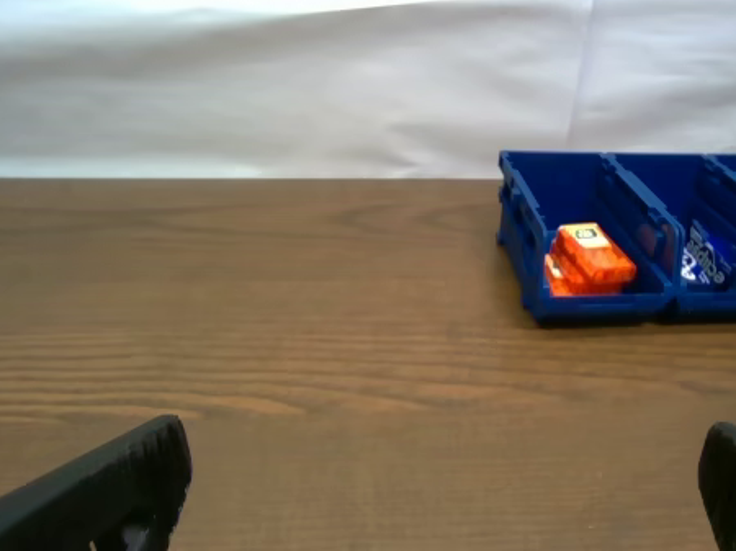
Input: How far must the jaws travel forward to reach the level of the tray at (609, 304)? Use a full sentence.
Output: In the pointing direction, the distance still to close between the jaws and the tray is 10.1 inches.
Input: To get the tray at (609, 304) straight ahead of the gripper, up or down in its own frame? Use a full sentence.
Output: For pointing at the tray at (609, 304), the required vertical shift in gripper coordinates is down.
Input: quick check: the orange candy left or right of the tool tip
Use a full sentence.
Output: To line up with the orange candy, the gripper must shift right.
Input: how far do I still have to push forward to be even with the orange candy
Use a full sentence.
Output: In the pointing direction, the distance still to close between the jaws and the orange candy is 11.3 inches.
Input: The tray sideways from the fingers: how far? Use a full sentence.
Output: The left-right offset of the tray with respect to the end effector is 4.2 inches to the right.
